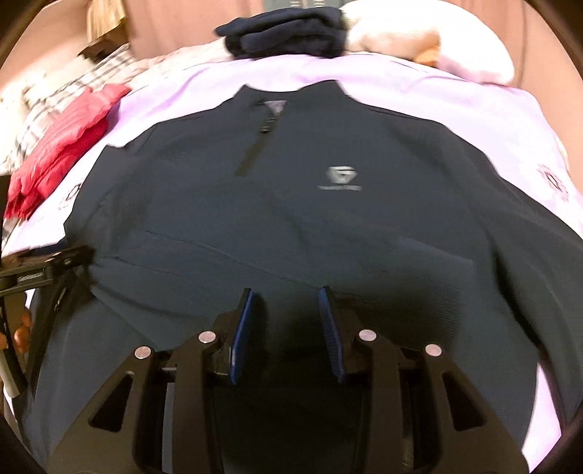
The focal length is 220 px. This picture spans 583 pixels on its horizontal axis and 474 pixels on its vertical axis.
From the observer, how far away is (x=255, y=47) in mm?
346

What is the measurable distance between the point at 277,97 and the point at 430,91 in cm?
29.2

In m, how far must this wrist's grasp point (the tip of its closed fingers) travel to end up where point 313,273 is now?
0.020

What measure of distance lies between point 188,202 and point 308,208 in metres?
0.110

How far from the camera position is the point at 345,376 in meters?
0.063

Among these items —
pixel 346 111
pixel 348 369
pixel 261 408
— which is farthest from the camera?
pixel 346 111

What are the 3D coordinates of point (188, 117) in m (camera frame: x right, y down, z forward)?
(-0.167, -0.201, 0.310)

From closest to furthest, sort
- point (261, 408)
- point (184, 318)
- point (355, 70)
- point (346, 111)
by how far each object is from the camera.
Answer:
point (261, 408)
point (184, 318)
point (346, 111)
point (355, 70)

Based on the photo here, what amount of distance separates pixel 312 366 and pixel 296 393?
17mm

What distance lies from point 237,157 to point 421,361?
9.19 inches

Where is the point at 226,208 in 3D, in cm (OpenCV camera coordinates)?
(-5.1, -2.4, 17.7)

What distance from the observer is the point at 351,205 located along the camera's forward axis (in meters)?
0.156

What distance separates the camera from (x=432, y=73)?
0.935 feet

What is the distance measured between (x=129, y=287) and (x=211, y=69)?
508mm

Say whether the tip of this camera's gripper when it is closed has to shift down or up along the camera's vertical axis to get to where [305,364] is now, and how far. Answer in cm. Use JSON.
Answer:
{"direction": "down", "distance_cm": 2.8}

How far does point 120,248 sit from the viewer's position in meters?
0.159

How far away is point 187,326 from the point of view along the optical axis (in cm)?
12.0

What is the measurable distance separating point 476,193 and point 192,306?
9.06 inches

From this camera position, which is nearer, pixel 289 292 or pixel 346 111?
pixel 289 292

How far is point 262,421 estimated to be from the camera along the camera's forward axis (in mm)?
84

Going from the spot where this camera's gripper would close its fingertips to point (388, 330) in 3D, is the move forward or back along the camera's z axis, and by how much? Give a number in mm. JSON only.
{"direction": "back", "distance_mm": 26}

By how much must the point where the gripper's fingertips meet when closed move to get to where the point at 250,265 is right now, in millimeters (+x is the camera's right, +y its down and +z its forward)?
(-25, -19, 11)

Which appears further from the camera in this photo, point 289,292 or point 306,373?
point 289,292

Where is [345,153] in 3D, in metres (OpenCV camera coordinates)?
(0.053, -0.079, 0.196)

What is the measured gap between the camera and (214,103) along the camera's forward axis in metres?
0.369

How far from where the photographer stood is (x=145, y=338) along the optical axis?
117 millimetres

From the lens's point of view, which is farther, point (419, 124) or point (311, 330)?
point (419, 124)
